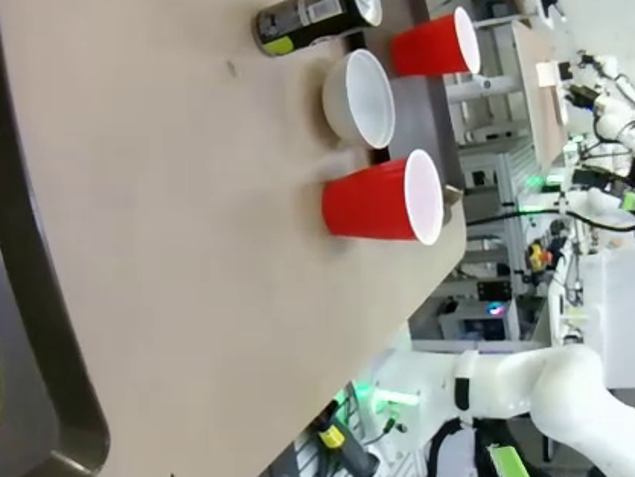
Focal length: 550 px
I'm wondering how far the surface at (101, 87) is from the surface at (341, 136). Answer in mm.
Around 295 millimetres.
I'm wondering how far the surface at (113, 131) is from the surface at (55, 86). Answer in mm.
Around 55 millimetres.
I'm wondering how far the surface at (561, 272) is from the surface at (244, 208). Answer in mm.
Around 2286 millimetres.
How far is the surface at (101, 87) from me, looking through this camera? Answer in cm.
Around 35.8 centimetres.
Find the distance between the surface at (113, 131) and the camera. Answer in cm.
Around 36.7 centimetres.
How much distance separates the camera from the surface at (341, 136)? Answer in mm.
Around 594 millimetres.
